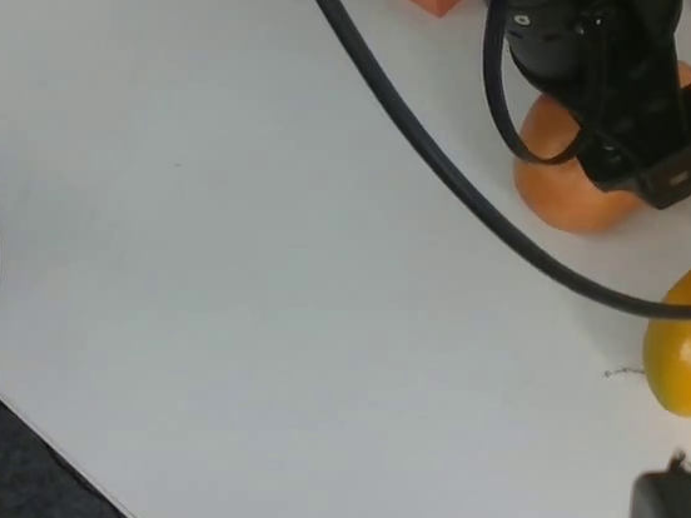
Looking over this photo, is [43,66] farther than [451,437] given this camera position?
Yes

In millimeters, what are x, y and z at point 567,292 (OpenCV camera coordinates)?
(99, 15, 505)

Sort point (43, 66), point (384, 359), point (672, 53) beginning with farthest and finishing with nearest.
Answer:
point (43, 66)
point (384, 359)
point (672, 53)

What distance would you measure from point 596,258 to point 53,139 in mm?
299

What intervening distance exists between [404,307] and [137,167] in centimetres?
17.1

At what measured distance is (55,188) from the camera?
23.54 inches

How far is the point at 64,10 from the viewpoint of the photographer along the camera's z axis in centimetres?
67.1

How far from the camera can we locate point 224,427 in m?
0.50

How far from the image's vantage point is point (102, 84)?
632 millimetres

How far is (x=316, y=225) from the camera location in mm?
551

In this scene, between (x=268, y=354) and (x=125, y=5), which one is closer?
(x=268, y=354)

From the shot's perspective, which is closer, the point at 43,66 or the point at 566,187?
the point at 566,187

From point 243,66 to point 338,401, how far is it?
0.21 m

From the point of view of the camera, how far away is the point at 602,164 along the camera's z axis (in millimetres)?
438

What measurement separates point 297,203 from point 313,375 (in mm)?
97

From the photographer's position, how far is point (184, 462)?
497 millimetres

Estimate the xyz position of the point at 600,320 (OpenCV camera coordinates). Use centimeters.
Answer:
(11.1, 2.7, 49.5)

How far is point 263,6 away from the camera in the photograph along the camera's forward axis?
25.21 inches

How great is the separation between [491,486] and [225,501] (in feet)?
0.37

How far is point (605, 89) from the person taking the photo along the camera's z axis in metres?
0.41

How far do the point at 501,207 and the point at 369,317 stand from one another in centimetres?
8.2

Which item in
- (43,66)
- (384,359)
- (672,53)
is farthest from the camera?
(43,66)

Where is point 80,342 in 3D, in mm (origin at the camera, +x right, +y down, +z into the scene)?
(-127, 40, 542)
